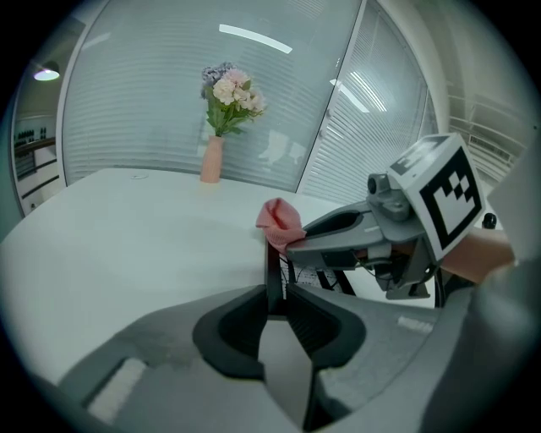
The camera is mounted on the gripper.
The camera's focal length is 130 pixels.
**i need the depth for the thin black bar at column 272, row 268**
0.134 metres

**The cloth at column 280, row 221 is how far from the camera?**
0.146 metres

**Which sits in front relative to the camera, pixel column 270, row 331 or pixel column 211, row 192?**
pixel column 270, row 331

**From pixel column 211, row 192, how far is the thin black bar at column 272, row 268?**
0.239 metres

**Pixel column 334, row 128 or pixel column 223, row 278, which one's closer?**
pixel column 223, row 278

